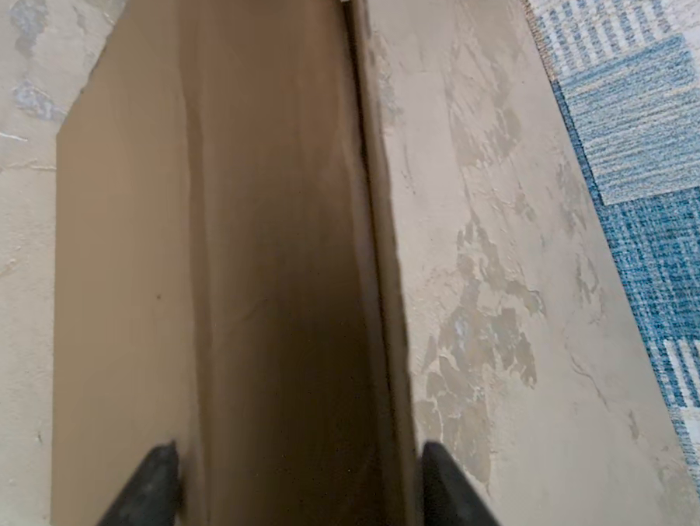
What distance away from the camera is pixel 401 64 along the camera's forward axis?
0.379 metres

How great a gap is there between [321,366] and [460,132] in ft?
1.140

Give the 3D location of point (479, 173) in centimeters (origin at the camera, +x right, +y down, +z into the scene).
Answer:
(10.0, -6.8, 42.4)

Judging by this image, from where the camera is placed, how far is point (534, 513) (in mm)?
415

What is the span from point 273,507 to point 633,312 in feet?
1.945

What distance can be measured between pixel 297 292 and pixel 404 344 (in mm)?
22

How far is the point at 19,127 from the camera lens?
211 millimetres

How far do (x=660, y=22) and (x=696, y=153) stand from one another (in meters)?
0.116

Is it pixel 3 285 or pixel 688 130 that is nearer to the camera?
pixel 3 285

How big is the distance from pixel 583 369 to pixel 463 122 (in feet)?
0.732

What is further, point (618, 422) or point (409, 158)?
point (618, 422)

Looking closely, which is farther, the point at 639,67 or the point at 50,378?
the point at 639,67

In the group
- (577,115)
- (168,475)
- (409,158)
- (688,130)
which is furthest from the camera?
(577,115)

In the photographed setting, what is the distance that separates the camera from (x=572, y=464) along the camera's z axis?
45.5 cm

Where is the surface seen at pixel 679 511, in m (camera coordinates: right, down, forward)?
(0.299, 0.208, 0.558)

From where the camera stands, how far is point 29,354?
0.210 m

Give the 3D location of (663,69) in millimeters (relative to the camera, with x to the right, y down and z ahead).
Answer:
(285, -169, 494)

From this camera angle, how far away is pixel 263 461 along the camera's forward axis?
3.78 inches

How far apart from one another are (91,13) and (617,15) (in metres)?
0.473

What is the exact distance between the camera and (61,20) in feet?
0.738

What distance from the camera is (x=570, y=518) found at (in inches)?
17.45

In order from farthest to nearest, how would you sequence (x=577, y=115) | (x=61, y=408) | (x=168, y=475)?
(x=577, y=115) → (x=61, y=408) → (x=168, y=475)

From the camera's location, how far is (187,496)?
0.095 meters
